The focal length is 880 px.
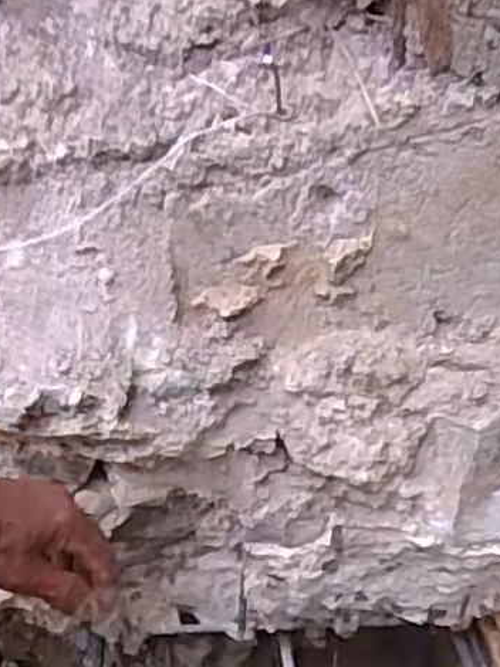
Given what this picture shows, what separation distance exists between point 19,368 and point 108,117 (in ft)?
0.70

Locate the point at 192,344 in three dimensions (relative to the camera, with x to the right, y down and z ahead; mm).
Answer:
(-49, 10, 741)

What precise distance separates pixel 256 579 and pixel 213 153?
0.42 m

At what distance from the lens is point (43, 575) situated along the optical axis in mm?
551

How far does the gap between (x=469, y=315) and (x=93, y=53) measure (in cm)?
38.5

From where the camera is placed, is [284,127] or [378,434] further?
[378,434]

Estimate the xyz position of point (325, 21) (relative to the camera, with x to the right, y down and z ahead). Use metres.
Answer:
(0.057, -0.233, 0.686)

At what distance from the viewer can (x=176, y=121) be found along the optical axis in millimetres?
688

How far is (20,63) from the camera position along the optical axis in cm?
69.7

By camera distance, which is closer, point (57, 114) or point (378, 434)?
point (57, 114)

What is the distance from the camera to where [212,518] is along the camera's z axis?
2.704 ft

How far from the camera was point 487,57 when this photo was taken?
694mm

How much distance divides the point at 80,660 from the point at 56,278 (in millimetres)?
882

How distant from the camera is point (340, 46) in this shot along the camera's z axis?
2.285 feet

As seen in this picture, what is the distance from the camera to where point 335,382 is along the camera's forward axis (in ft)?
2.50

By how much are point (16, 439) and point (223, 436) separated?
17.5 centimetres

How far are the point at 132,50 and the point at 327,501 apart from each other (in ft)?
1.38

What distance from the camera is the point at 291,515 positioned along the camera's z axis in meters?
0.82

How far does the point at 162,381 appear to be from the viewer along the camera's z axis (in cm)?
74.1

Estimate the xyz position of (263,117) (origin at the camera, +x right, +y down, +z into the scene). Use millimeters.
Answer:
(10, -164, 692)

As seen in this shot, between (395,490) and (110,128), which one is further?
(395,490)
